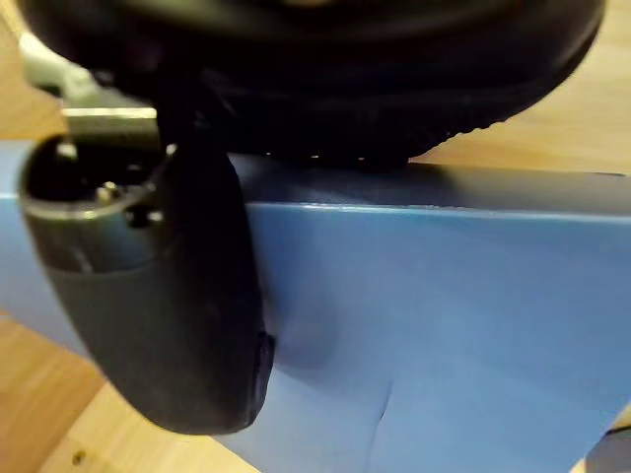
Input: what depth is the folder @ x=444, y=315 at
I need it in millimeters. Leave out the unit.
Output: 73
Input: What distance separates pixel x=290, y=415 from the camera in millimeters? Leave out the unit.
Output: 112
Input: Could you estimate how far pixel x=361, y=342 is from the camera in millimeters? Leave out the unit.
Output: 80
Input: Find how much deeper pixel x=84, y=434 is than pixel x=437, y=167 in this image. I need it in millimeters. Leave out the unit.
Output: 257
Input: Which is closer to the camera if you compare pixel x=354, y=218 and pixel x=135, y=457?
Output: pixel x=354, y=218
